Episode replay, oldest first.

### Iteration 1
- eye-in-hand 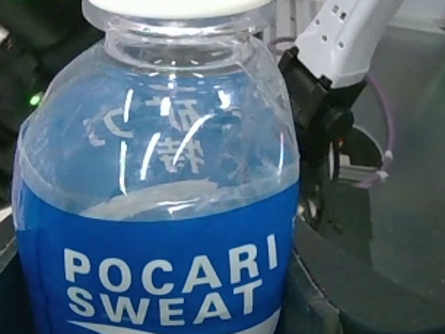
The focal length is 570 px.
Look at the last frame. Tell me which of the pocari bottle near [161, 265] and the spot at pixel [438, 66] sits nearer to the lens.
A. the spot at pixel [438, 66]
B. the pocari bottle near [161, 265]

B. the pocari bottle near [161, 265]

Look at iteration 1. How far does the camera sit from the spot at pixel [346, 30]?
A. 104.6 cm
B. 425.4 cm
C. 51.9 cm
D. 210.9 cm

C. 51.9 cm


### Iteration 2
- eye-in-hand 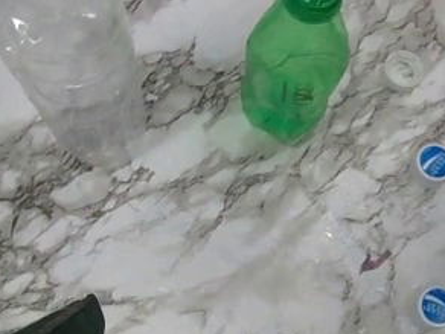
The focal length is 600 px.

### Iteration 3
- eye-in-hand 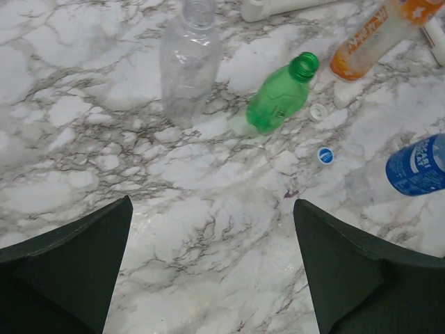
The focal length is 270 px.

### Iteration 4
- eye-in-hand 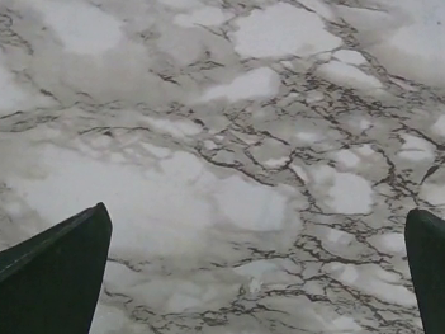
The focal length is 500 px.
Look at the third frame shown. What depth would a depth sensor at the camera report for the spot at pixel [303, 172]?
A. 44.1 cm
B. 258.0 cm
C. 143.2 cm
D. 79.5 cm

A. 44.1 cm

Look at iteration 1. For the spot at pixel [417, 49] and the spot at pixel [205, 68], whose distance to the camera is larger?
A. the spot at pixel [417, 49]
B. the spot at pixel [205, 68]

A. the spot at pixel [417, 49]

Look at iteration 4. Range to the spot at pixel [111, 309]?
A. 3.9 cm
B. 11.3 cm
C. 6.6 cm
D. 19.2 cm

D. 19.2 cm

